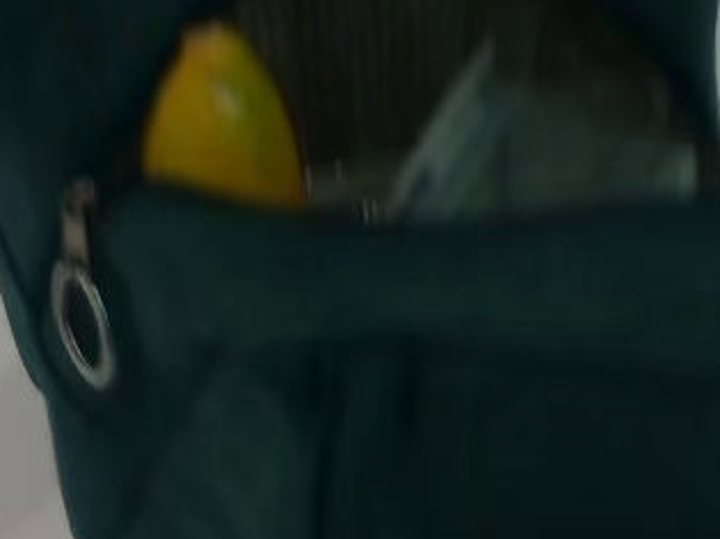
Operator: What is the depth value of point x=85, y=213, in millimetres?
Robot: Maybe 351mm.
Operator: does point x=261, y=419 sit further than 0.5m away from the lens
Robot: no
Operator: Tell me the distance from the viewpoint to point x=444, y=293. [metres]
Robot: About 0.313m.
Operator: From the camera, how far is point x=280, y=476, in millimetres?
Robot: Approximately 352mm.
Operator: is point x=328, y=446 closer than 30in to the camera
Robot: yes
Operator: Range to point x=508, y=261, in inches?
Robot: Estimated at 12.2in.
